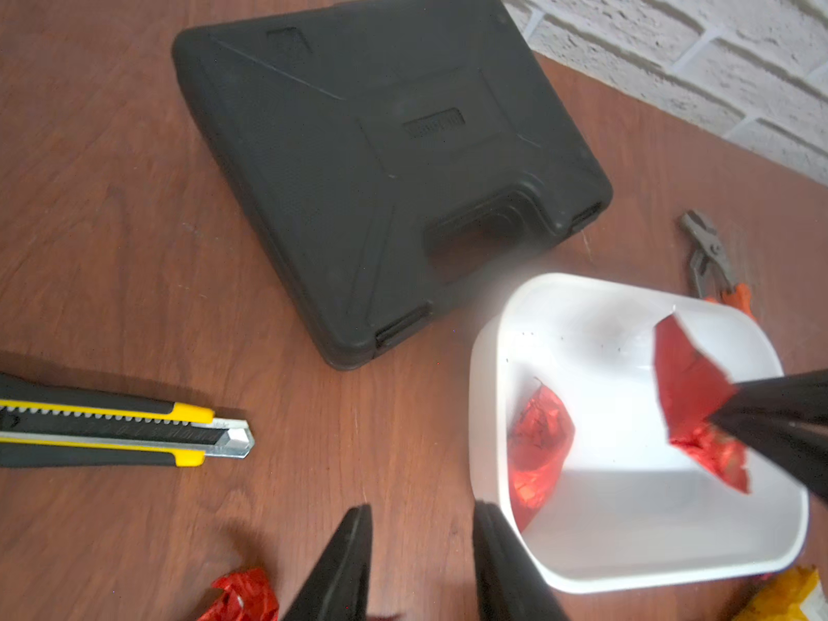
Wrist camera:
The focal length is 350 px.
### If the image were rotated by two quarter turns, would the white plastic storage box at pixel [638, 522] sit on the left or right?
left

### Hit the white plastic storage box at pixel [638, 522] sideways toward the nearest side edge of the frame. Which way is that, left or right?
right

